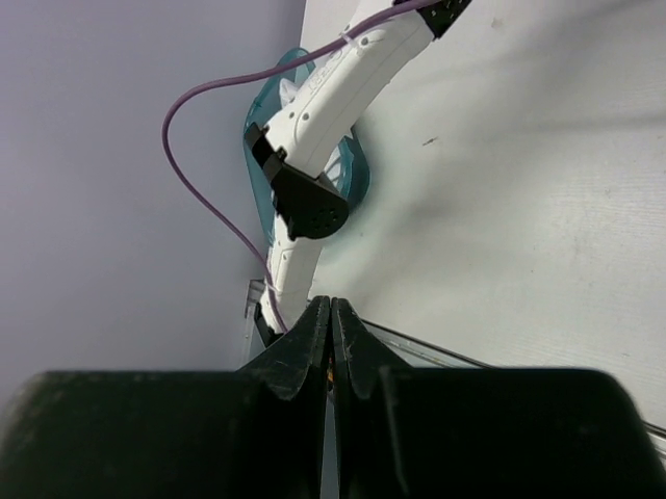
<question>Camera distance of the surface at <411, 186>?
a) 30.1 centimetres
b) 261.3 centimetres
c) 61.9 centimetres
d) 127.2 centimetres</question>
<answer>c) 61.9 centimetres</answer>
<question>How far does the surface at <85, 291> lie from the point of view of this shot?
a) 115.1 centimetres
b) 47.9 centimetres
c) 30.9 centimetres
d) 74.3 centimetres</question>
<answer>d) 74.3 centimetres</answer>
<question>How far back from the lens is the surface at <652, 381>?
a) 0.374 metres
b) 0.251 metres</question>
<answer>a) 0.374 metres</answer>
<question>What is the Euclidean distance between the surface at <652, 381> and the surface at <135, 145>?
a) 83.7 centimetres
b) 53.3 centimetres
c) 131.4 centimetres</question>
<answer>a) 83.7 centimetres</answer>
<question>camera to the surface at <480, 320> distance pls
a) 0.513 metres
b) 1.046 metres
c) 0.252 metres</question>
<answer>a) 0.513 metres</answer>
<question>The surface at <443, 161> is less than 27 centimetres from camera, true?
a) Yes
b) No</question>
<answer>b) No</answer>
